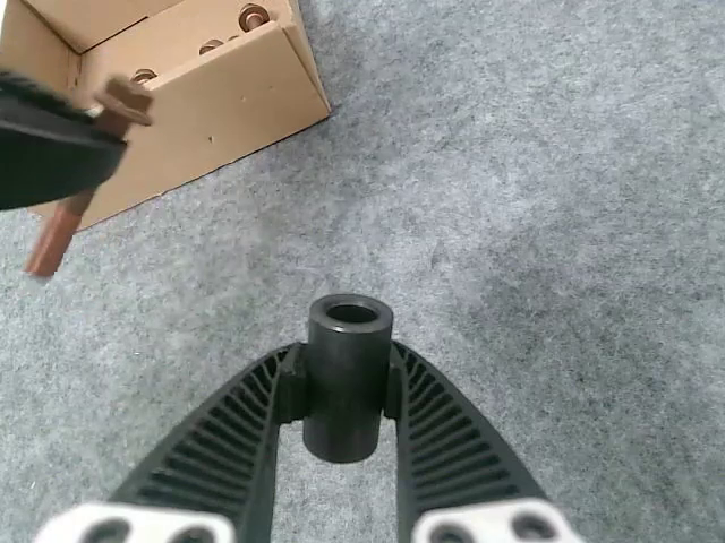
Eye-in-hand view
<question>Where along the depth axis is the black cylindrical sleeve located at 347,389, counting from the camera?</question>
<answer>11.8 centimetres</answer>
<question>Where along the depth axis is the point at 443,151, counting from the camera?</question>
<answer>26.9 centimetres</answer>
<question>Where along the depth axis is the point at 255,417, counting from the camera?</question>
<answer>10.0 centimetres</answer>
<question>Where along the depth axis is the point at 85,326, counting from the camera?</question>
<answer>29.3 centimetres</answer>
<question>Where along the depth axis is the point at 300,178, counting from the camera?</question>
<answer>29.2 centimetres</answer>
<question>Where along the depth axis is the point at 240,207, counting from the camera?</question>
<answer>29.6 centimetres</answer>
